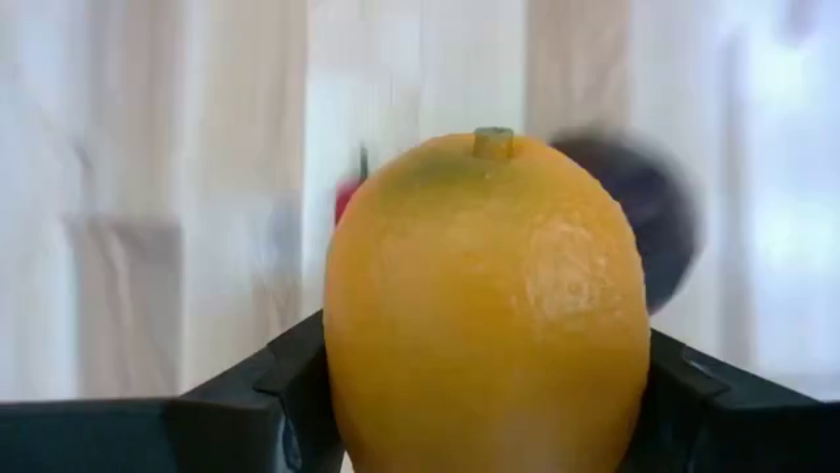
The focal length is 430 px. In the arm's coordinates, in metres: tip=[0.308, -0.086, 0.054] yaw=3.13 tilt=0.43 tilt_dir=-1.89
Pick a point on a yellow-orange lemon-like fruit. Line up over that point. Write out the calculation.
Yellow-orange lemon-like fruit: at (486, 302)
Spot straight below the gripper: (463, 315)
Error right in the image ≈ -0.009 m, ignoring height (the point only appears right of the landing spot because of the viewpoint)
Error up in the image ≈ 0.008 m
Image right, in the arm's axes = (cos(yaw), sin(yaw)) = (cos(3.13), sin(3.13)) = (-1.000, 0.012)
Image up, in the arm's axes = (-sin(yaw), cos(yaw)) = (-0.012, -1.000)
Move = error right × image right + error up × image up = -0.009 × (-1.000, 0.012) + 0.008 × (-0.012, -1.000) = (0.009, -0.008) m
New position = tip + move = (0.308, -0.086) + (0.009, -0.008) = (0.317, -0.094) m
Distance to move = √(0.009² + (-0.008)²) = 0.012 m
Lined up before the move (within 0.02 m)? 0.012 < 0.02, so yes
